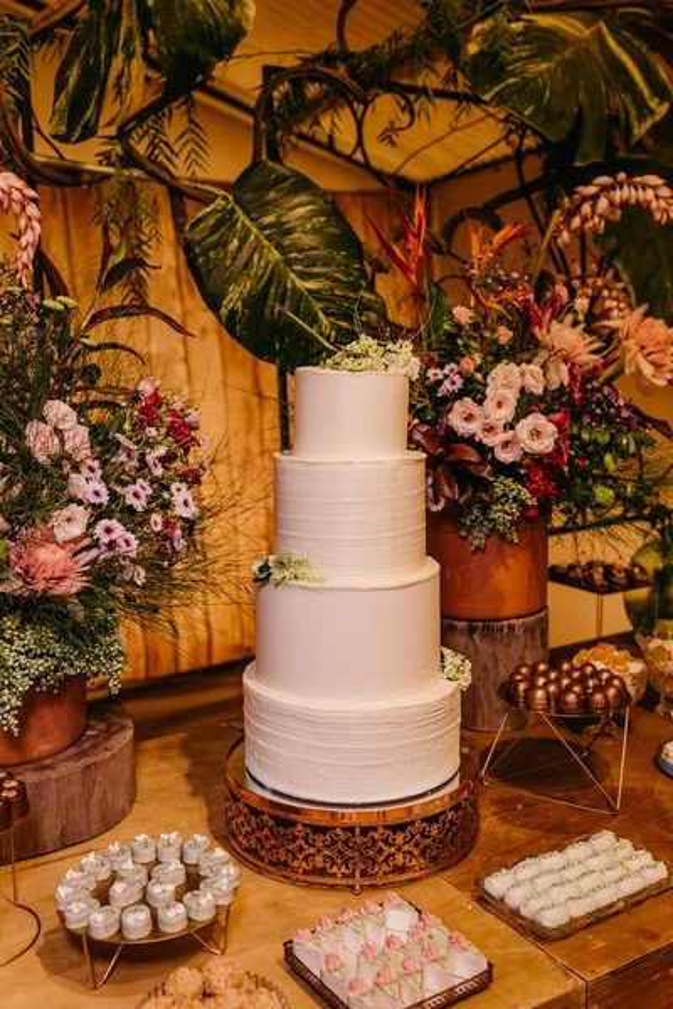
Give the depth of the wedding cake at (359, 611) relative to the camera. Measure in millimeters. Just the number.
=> 1820
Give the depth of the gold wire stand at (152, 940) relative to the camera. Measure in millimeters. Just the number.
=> 1613
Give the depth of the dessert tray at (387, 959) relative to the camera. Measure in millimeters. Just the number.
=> 1607
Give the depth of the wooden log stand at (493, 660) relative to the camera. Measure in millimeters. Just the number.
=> 2259
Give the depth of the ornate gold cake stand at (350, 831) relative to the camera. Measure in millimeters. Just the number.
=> 1805
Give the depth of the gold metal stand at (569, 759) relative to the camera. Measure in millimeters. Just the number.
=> 2191
